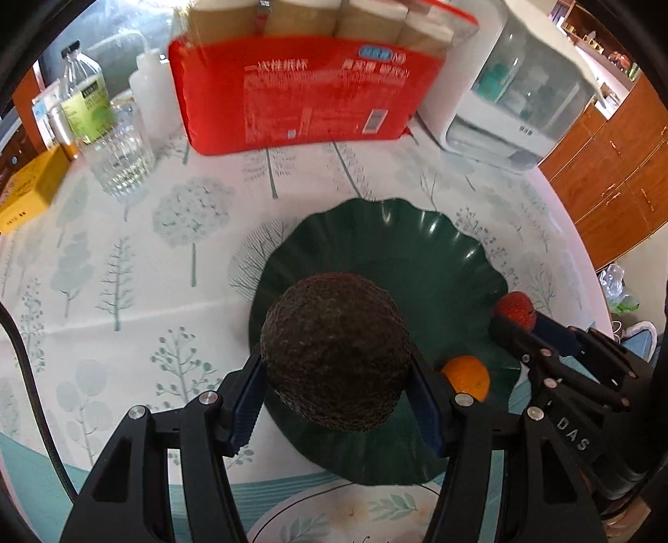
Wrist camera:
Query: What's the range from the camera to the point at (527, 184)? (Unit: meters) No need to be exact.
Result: 0.38 meters.
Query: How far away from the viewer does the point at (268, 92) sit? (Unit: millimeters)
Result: 192 millimeters.
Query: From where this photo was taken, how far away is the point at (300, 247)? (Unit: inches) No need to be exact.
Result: 8 inches.
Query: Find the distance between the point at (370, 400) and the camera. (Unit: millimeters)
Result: 84 millimeters.
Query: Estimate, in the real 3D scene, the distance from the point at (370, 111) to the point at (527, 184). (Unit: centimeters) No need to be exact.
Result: 35 centimeters.
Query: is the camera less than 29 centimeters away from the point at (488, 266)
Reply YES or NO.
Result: YES.
